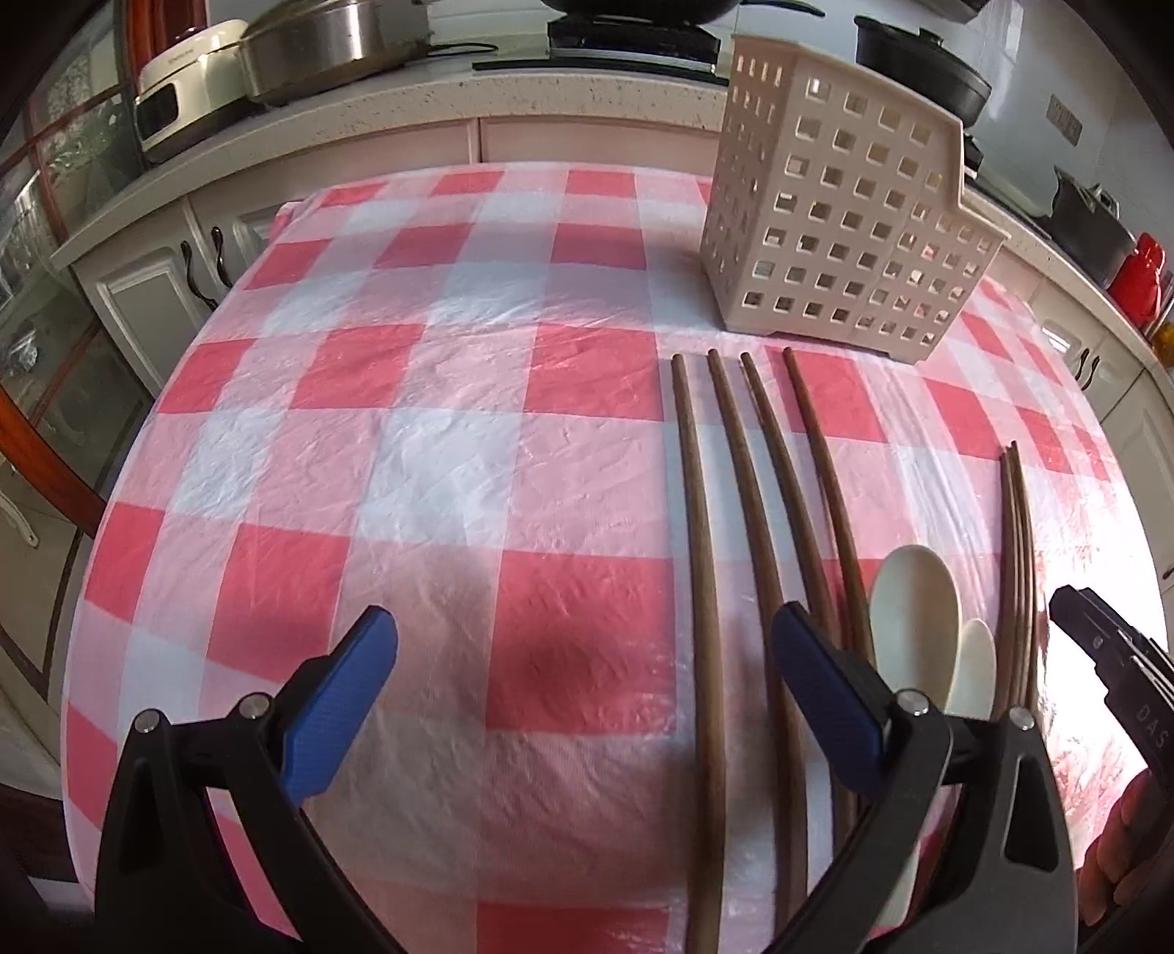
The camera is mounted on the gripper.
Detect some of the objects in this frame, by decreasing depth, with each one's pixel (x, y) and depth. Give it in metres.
red checkered tablecloth: [441, 400]; 0.180 m
beige plastic basket: [836, 213]; 0.148 m
brown wooden chopstick: [858, 627]; 0.132 m
white spoon: [915, 621]; 0.123 m
brown wooden chopstick: [791, 815]; 0.102 m

